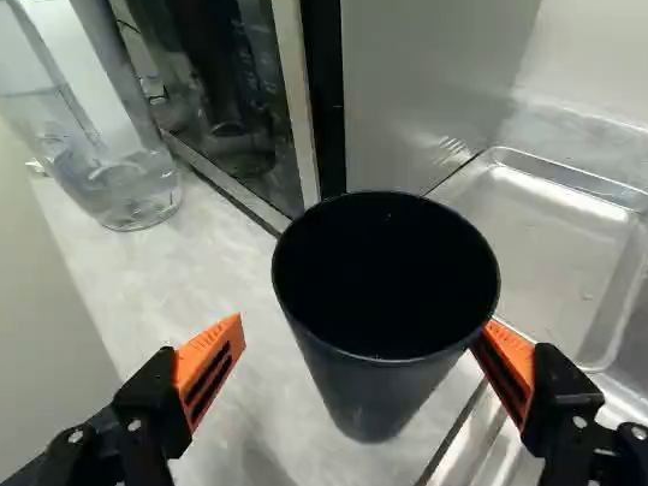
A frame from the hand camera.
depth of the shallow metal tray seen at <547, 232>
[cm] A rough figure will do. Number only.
34
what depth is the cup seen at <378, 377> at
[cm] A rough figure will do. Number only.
9
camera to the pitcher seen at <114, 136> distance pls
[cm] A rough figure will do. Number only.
27
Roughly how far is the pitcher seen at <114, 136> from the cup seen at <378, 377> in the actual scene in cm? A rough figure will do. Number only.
30
